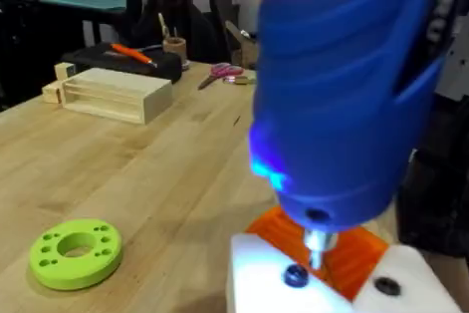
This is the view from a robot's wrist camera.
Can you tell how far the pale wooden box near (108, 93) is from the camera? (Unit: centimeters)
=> 67.8 centimeters
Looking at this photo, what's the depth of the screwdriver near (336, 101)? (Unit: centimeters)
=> 9.8 centimeters
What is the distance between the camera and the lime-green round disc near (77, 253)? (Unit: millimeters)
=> 381 millimeters
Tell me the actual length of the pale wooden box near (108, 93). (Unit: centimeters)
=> 21.2 centimeters
